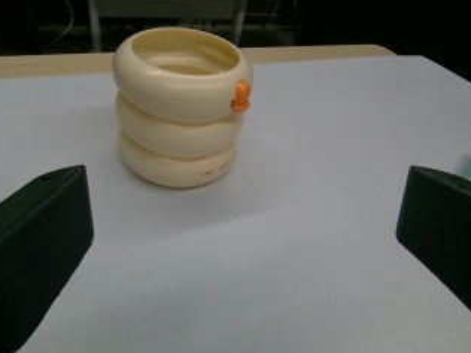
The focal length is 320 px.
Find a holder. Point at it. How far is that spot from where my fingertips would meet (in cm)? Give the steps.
Where the fingertips would meet: pixel (252, 180), depth ≈ 11.2 cm
Holder: pixel (181, 107), depth ≈ 21.1 cm
Forward = object depth − fingertip depth = 21.1 − 11.2 = 9.9 cm
Right of the fingertips ≈ -3.8 cm
Down from the fingertips ≈ -4.5 cm
Total distance = √(forward² + right² + down²) = √(9.9² + (-3.8)² + (-4.5)²) = 11.5 cm
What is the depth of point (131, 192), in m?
0.260
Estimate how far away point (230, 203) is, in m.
0.268
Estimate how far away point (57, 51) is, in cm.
155.0
